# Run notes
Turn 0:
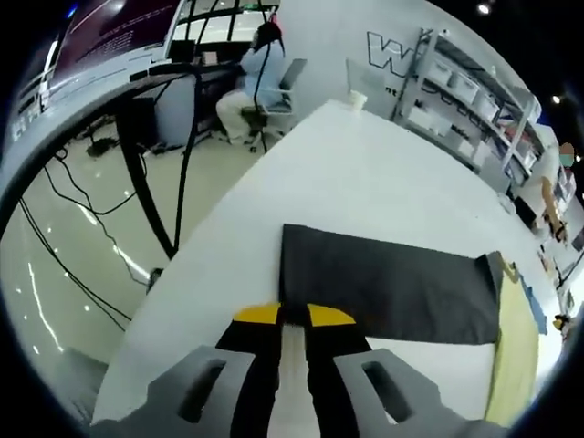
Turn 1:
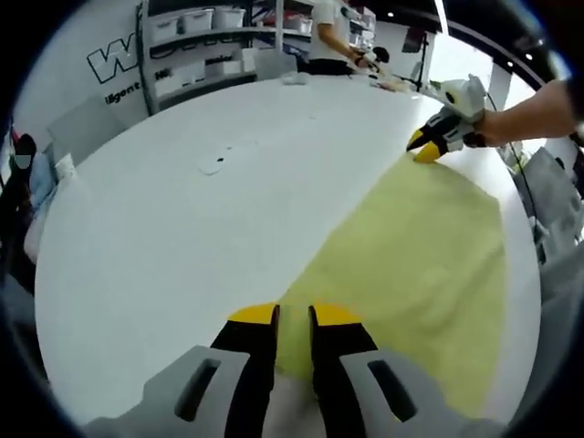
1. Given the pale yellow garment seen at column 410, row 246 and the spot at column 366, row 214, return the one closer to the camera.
The pale yellow garment seen at column 410, row 246.
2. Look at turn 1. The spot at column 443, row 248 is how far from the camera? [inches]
Approx. 6.2in.
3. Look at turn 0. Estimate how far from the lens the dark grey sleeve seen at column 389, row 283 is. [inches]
Approx. 6.1in.
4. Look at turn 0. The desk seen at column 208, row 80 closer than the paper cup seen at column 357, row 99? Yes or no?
No.
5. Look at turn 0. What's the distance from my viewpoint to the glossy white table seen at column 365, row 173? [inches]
Approx. 11.8in.
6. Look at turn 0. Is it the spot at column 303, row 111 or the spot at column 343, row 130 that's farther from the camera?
The spot at column 303, row 111.
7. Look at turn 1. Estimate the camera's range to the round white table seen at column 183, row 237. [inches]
Approx. 6.6in.
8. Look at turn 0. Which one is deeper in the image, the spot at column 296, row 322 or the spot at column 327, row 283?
The spot at column 327, row 283.
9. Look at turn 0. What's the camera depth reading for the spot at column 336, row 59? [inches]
Approx. 66.8in.
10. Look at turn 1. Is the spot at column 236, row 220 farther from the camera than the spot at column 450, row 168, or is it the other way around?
The spot at column 450, row 168.
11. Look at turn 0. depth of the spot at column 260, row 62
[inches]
Approx. 47.1in.
